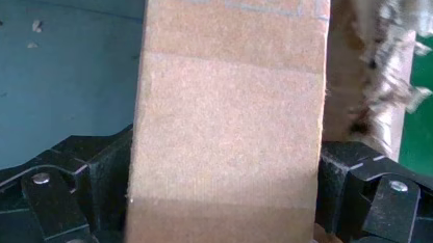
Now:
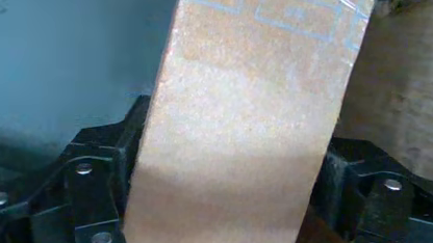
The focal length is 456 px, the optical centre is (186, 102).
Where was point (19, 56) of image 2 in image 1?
[18, 128]
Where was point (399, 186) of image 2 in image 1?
on the gripper
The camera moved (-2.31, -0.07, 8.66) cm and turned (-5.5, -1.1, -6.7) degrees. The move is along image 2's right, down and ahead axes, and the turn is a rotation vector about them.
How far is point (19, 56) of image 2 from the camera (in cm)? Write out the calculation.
Match in image 1: (18, 128)
Lens distortion: small
Without the rotation = (18, 128) rotated by (5.5, 1.1, 6.7) degrees = (28, 65)
Shift in x = 28 - 19 = 9 px, too small to triangulate
Depth by eye ≈ 30.0 cm
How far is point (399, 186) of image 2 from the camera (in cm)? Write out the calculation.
Match in image 1: it moves with the camera, so can't triangulate
Depth by eye ≈ 11.0 cm
